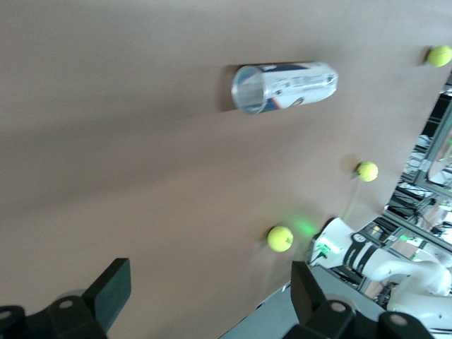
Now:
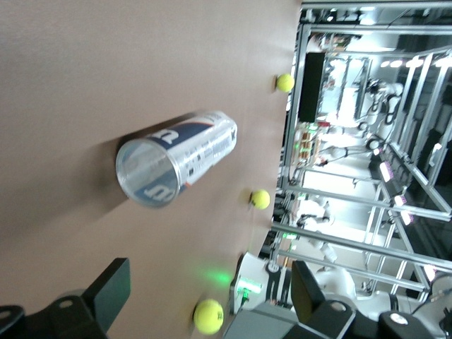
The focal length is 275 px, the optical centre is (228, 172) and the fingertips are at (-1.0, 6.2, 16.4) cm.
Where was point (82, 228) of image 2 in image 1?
[205, 114]
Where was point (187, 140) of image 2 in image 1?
[280, 71]
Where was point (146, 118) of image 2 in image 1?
[262, 55]
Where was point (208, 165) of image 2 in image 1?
[297, 95]
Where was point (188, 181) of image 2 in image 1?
[274, 99]
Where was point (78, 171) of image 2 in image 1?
[210, 78]
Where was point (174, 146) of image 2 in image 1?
[268, 72]
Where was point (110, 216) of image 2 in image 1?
[223, 114]
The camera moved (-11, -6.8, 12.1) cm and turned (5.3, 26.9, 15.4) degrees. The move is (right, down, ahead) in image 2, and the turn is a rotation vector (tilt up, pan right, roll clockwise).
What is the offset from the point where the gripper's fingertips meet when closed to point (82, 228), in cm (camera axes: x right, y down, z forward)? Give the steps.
In image 1: (205, 114)
Lens distortion: small
With the camera's turn undone = (205, 114) rotated by (-5.3, -26.9, -15.4) degrees = (47, 161)
Shift in y = 161 - 228 = -67 px
Pixels from centre = 161 - 172 = -11 px
Depth = (focal length * move down - pixels from centre * move ahead) / shift = (275 * (-6.8) - (-11) * 12.1) / (-67) = (-1870 - (-133.1)) / (-67) = -1736.9 / (-67) = 25.9 cm
Right of the camera = (x - centre x) * depth / focal length = (82 - 228) * 25.9 / 275 = -13.8 cm
Down from the camera = (y - centre y) * depth / focal length = (228 - 172) * 25.9 / 275 = 5.3 cm
Offset = (right, down, depth) - fingertips = (-13.8, 5.3, 25.9) - (-1.0, 6.2, 16.4) = (-12.8, -0.9, 9.5) cm
Between the fingers? no
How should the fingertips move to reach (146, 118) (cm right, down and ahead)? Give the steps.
In image 1: (262, 55)
Lens distortion: small
With the camera's turn undone = (262, 55) rotated by (-5.3, -26.9, -15.4) degrees = (100, 89)
Shift in x = 100 - 146 = -46 px
Pixels from centre = 100 - 228 = -128 px
Depth = (focal length * move right - pixels from centre * move ahead) / shift = (275 * (-11) - (-128) * 12.1) / (-46) = (-3025 - (-1548.8)) / (-46) = -1476.2 / (-46) = 32.1 cm
Right of the camera = (x - centre x) * depth / focal length = (146 - 228) * 32.1 / 275 = -9.6 cm
Down from the camera = (y - centre y) * depth / focal length = (118 - 172) * 32.1 / 275 = -6.3 cm
Offset = (right, down, depth) - fingertips = (-9.6, -6.3, 32.1) - (-1.0, 6.2, 16.4) = (-8.6, -12.5, 15.7) cm
Between the fingers? no
